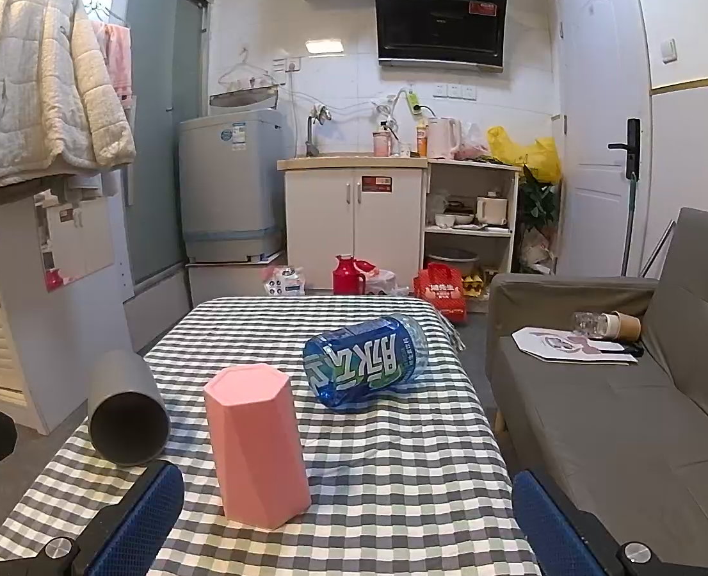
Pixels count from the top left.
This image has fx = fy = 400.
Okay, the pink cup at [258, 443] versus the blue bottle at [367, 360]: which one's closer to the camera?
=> pink cup
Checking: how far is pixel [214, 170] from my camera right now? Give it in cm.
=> 191.5
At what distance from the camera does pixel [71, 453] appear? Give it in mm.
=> 270
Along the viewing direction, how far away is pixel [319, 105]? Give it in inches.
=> 87.8
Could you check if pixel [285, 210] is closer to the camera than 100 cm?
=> no
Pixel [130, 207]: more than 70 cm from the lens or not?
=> yes
